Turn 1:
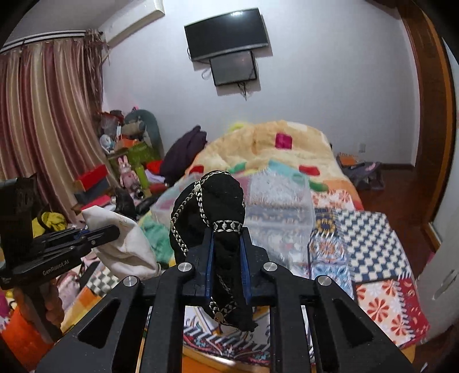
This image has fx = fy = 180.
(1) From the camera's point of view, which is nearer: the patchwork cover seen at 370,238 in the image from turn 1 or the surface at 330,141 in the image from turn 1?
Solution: the patchwork cover seen at 370,238 in the image from turn 1
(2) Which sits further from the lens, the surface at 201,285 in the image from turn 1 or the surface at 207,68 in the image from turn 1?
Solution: the surface at 207,68 in the image from turn 1
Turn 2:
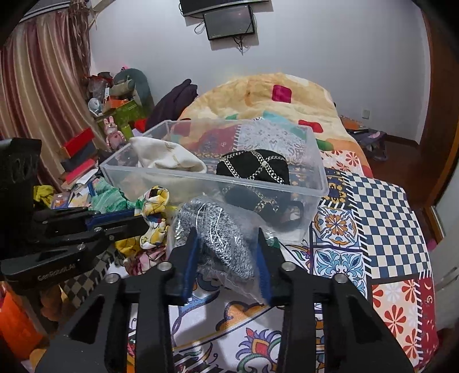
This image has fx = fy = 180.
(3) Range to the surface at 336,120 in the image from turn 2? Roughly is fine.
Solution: 2 feet
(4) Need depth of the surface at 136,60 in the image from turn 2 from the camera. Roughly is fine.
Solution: 4 feet
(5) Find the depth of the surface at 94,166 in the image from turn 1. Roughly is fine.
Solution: 5 feet
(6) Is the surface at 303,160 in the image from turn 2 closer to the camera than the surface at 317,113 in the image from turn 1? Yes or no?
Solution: yes
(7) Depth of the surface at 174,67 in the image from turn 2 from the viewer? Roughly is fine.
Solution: 4 feet
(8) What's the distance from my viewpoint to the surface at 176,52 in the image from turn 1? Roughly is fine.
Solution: 4 feet
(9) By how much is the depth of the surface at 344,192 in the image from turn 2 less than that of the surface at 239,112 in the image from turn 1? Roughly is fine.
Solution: 4 feet
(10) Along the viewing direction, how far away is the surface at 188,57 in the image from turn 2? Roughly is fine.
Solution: 4 feet
